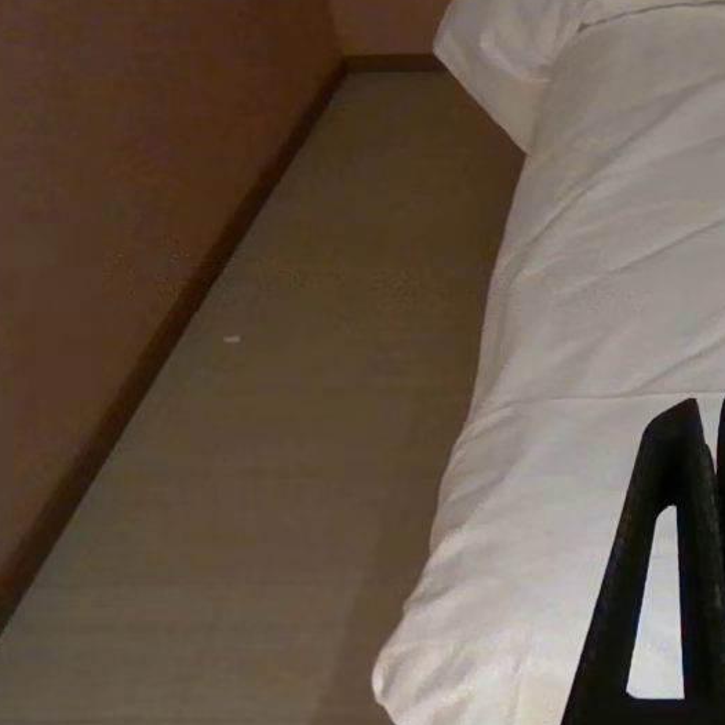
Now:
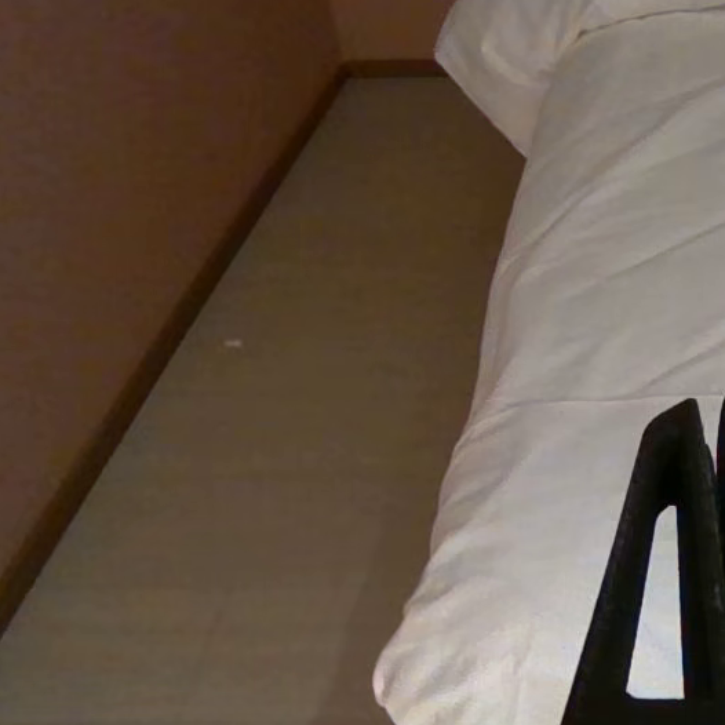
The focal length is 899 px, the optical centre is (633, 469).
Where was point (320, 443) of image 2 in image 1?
[320, 439]
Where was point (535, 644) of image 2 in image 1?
[535, 643]
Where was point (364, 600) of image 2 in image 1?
[364, 596]
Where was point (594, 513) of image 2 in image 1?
[595, 511]
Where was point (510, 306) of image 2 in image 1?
[510, 303]
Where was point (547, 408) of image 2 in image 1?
[547, 405]
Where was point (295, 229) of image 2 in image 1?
[294, 224]
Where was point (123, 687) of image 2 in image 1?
[123, 683]
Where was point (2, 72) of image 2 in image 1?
out of view
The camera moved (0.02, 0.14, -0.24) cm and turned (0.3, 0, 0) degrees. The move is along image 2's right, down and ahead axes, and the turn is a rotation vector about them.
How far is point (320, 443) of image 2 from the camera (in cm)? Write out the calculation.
Same point in image 1: (320, 439)
Lens distortion: small
With the camera's turn undone = (320, 439) rotated by (-0.3, 0, 0) degrees = (320, 444)
Parallax in y = 444 - 443 = 1 px, too small to triangulate
Depth by eye ~ 133.1 cm
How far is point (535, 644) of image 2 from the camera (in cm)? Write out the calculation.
Same point in image 1: (535, 643)
Lens distortion: small
With the camera's turn undone = (535, 643) rotated by (-0.3, 0, 0) degrees = (535, 648)
Parallax in y = 648 - 644 = 4 px, too small to triangulate
Depth by eye ~ 43.6 cm
